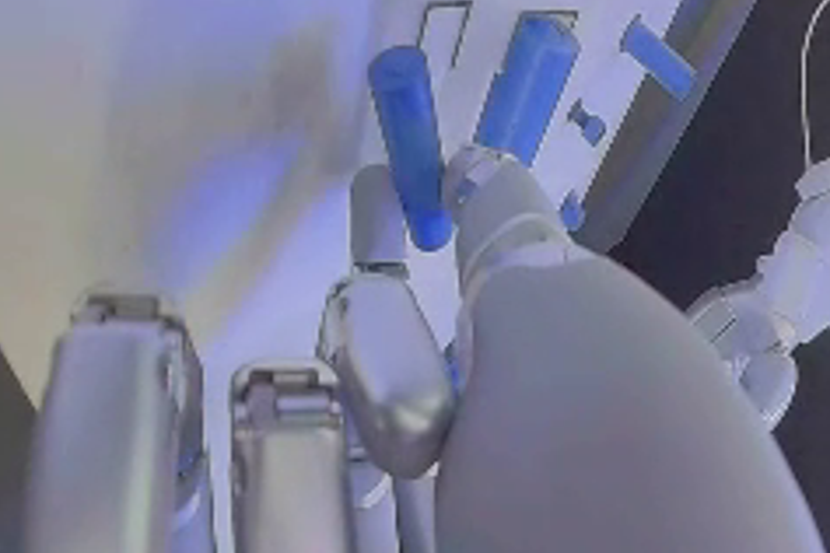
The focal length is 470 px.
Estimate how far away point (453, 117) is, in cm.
16.7
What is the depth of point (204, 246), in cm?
11.5
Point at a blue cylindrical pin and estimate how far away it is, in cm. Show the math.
Location: (537, 68)
Edge pixels: (499, 74), (557, 98)
Size in the image = √((557 - 499)² + (98 - 74)²) = 63 px
Physical size ≈ 2.0 cm
Distance = focal length × physical size / size in the image = 470 × 2.0 / 63 = 14.9 cm
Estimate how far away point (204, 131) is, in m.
0.095
